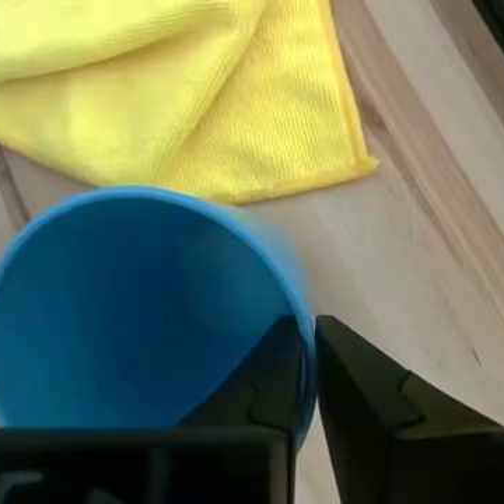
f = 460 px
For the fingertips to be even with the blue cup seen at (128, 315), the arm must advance 36 mm.
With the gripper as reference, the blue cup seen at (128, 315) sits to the left.
